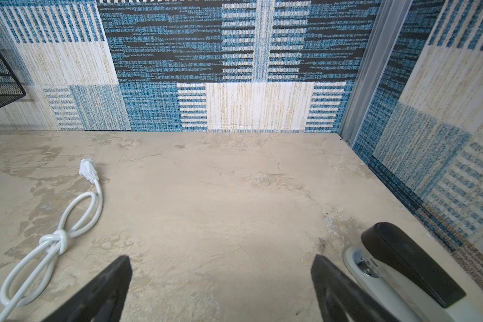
Prompt: Image-frame direction for moving the white plug located at column 88, row 168 into line with the gripper: left or right? Answer in JSON.
Response: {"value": "right"}

Prompt: The stapler located at column 406, row 274 right or left of gripper? Answer in JSON.
Response: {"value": "right"}

Prompt: which direction in depth does the white plug located at column 88, row 168 travel to get to the stapler located at column 406, row 274: farther from the camera or closer to it? Answer in JSON.
Response: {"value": "closer"}

